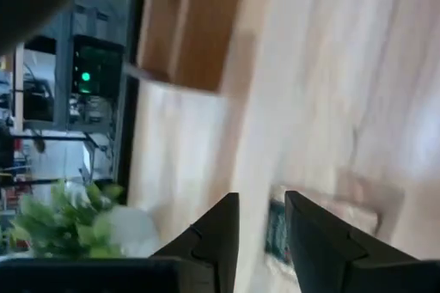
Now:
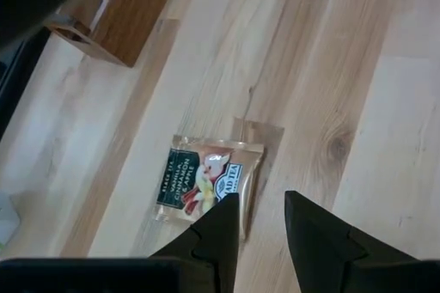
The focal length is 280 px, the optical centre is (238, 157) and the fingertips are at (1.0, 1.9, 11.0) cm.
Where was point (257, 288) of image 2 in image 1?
out of view
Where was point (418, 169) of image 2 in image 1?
out of view
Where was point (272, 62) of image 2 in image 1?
[382, 96]
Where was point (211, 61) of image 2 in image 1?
[300, 89]
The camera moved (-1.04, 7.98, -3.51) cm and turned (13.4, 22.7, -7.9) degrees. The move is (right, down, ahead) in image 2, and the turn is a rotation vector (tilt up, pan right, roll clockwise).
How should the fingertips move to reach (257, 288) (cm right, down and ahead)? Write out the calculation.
Same point in image 1: out of view, so can't triangulate
Estimated depth ≈ 16.5 cm
Right of the camera = (x - centre x) × depth / focal length = (257 - 238) × 16.5 / 280 = 1.1 cm
Down from the camera = (y - centre y) × depth / focal length = (288 - 157) × 16.5 / 280 = 7.7 cm
Offset = (right, down, depth) - fingertips = (1.1, 7.7, 16.5) - (1.0, 1.9, 11.0) = (0.1, 5.8, 5.5) cm
Is that point where the fingertips would close? no
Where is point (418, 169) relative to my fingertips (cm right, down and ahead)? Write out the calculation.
Same point in image 1: out of view, so can't triangulate
Estimated depth ≈ 14.6 cm
Right of the camera = (x - centre x) × depth / focal length = (418 - 238) × 14.6 / 280 = 9.4 cm
Down from the camera = (y - centre y) × depth / focal length = (169 - 157) × 14.6 / 280 = 0.6 cm
Offset = (right, down, depth) - fingertips = (9.4, 0.6, 14.6) - (1.0, 1.9, 11.0) = (8.4, -1.3, 3.6) cm
Is that point where the fingertips would close? no
